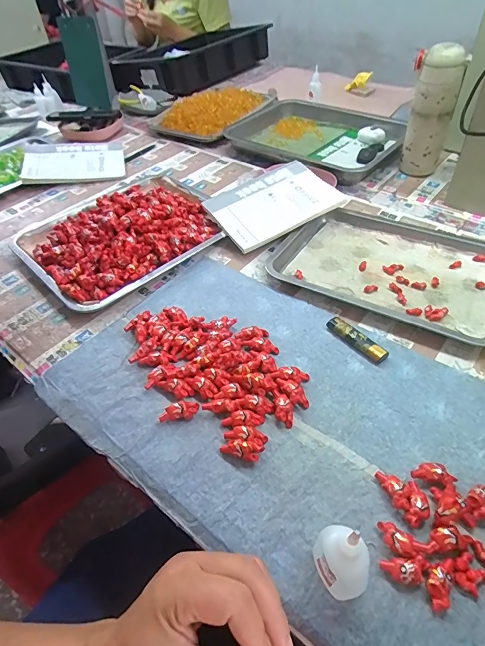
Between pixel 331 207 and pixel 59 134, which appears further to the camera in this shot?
pixel 59 134

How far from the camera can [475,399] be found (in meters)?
0.411

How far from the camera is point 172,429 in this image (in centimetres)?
40.7

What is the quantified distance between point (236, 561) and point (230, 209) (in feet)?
1.705

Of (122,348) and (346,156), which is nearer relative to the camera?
(122,348)

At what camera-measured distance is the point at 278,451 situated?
0.384m

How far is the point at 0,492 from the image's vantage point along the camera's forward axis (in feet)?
1.844

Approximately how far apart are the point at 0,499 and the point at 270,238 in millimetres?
558

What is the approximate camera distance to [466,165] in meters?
0.624

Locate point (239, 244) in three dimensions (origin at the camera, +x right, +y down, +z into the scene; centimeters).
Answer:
(-0.5, -12.2, 60.6)

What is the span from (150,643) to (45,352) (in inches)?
14.09

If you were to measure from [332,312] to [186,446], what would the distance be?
9.93 inches

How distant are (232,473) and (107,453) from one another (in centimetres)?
13.0

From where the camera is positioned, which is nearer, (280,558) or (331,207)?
(280,558)

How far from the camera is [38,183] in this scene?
2.675 ft

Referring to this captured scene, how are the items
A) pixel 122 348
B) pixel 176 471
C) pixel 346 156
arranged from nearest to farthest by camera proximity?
pixel 176 471, pixel 122 348, pixel 346 156

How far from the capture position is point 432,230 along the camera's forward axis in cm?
62.9

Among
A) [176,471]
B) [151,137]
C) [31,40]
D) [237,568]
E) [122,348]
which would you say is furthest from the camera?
[31,40]

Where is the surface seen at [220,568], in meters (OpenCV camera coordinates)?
(-0.014, 0.153, 0.244)

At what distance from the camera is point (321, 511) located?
1.131ft

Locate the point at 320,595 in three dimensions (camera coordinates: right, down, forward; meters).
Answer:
(0.060, 0.210, 0.301)

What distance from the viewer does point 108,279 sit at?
0.548 m

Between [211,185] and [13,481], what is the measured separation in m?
0.616
